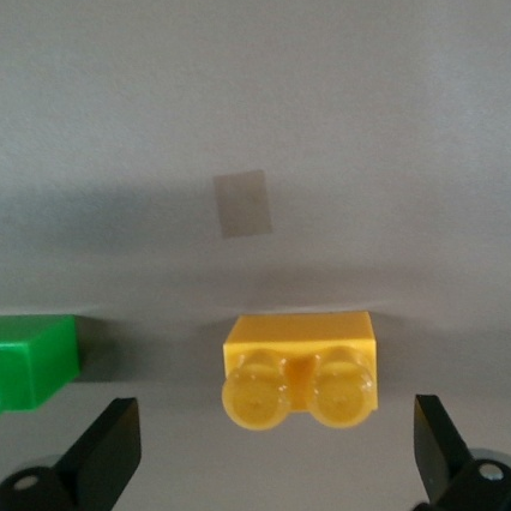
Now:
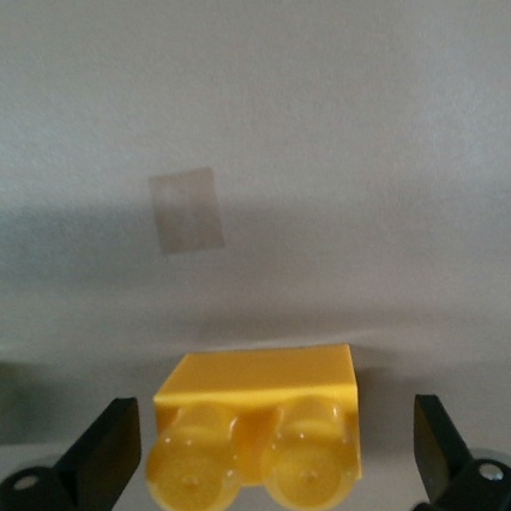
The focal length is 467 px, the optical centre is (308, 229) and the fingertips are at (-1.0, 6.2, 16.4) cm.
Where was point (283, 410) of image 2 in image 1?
[319, 357]
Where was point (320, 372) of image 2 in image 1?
[347, 330]
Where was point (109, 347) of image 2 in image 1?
[181, 309]
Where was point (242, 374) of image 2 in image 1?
[287, 331]
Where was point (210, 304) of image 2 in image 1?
[260, 277]
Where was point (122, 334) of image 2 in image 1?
[192, 299]
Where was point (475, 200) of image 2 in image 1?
[474, 188]
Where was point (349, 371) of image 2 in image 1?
[369, 330]
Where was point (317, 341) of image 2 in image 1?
[344, 308]
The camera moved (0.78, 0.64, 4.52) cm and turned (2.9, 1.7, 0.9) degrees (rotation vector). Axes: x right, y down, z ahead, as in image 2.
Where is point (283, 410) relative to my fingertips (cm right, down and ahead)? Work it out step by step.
In image 1: (319, 357)
Lens distortion: small
Without the rotation = (319, 357) rotated by (-2.9, -1.7, -0.9) degrees = (307, 383)
Disparity in y = 383 - 410 = -27 px
Pixels from centre = 383 - 229 = 154 px
Depth = (focal length * move down - pixels from centre * move ahead) / disparity = (467 * 0.64 - 154 * 4.52) / (-27) = (298.88 - 696.08) / (-27) = -397.2 / (-27) = 14.7 cm
Right of the camera = (x - centre x) * depth / focal length = (283 - 308) * 14.7 / 467 = -0.8 cm
Down from the camera = (y - centre y) * depth / focal length = (410 - 229) * 14.7 / 467 = 5.7 cm
Offset = (right, down, depth) - fingertips = (-0.8, 5.7, 14.7) - (-1.0, 6.2, 16.4) = (0.2, -0.5, -1.7) cm
Is that point where the fingertips would close? yes
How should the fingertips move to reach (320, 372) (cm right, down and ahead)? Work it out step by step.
In image 1: (347, 330)
Lens distortion: small
Without the rotation = (347, 330) rotated by (-2.9, -1.7, -0.9) degrees = (335, 354)
Disparity in y = 354 - 372 = -18 px
Pixels from centre = 354 - 229 = 125 px
Depth = (focal length * move down - pixels from centre * move ahead) / disparity = (467 * 0.64 - 125 * 4.52) / (-18) = (298.88 - 565) / (-18) = -266.12 / (-18) = 14.8 cm
Right of the camera = (x - centre x) * depth / focal length = (320 - 308) * 14.8 / 467 = 0.4 cm
Down from the camera = (y - centre y) * depth / focal length = (372 - 229) * 14.8 / 467 = 4.5 cm
Offset = (right, down, depth) - fingertips = (0.4, 4.5, 14.8) - (-1.0, 6.2, 16.4) = (1.4, -1.7, -1.6) cm
Is that point where the fingertips would close? maybe
